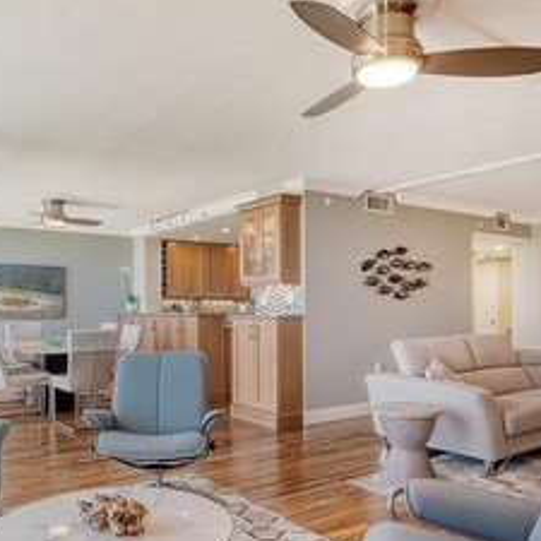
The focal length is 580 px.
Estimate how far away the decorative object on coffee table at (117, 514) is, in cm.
191.0
